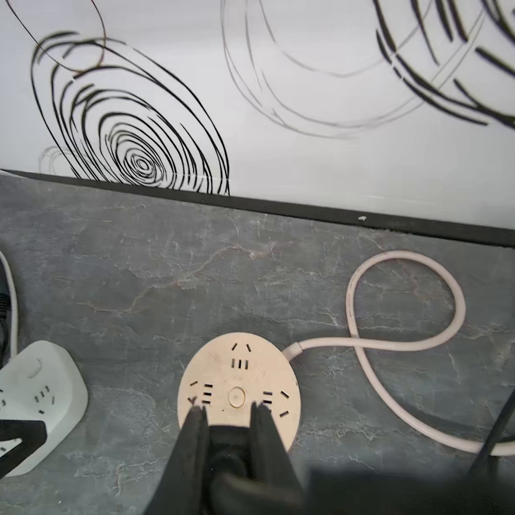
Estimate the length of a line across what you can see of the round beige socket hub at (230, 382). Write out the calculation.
Actual size ≈ 10.6 cm
Edge pixels: (183, 374), (300, 396)
Size in pixels = √((300 − 183)² + (396 − 374)²) = 119 px
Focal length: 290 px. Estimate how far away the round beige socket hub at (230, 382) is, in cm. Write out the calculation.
Distance from the camera = focal length × actual size / size in pixels = 290 × 10.6 / 119 = 25.8 cm
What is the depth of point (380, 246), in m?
0.322
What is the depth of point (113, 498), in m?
0.258
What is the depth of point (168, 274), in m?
0.363
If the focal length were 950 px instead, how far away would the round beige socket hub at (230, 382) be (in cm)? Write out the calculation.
Distance from the camera = focal length × actual size / size in pixels = 950 × 10.6 / 119 = 84.6 cm
